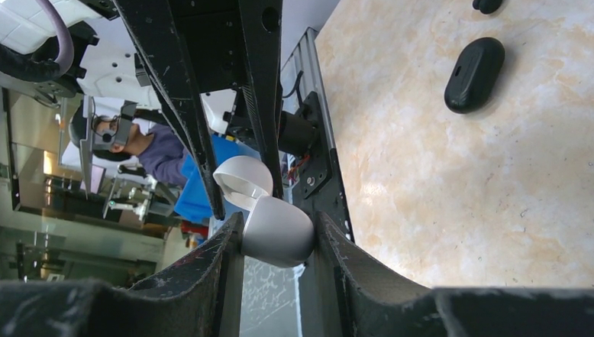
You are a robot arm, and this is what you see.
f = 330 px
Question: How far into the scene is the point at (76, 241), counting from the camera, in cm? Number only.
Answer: 436.7

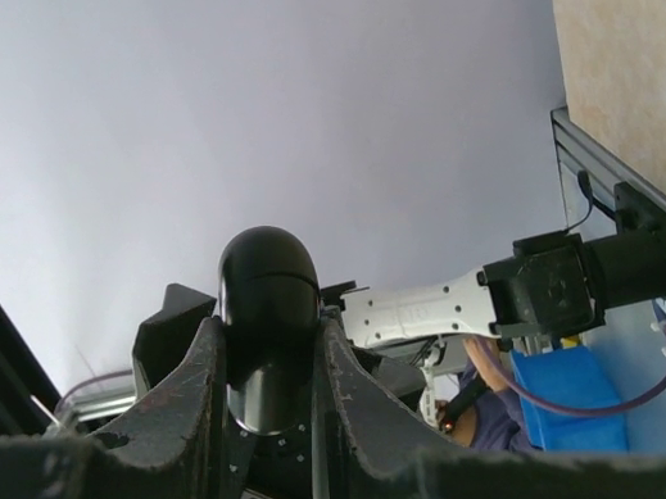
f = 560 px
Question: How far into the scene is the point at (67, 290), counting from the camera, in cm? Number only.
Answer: 89.9

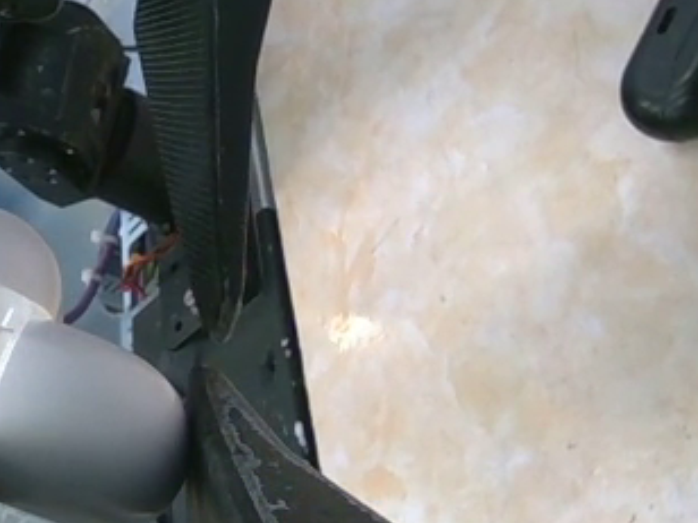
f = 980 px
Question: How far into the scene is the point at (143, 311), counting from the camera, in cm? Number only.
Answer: 55.0

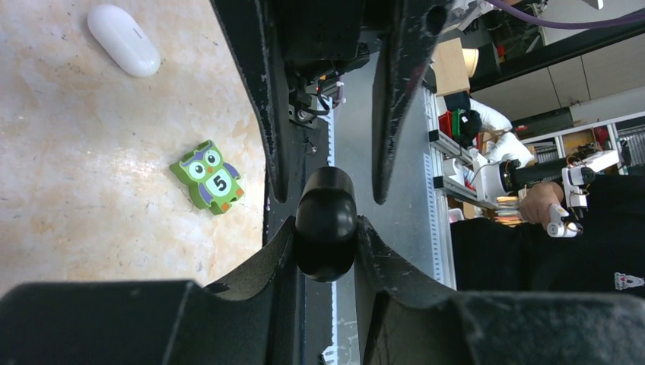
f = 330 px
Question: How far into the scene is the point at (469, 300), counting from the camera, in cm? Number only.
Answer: 3.6

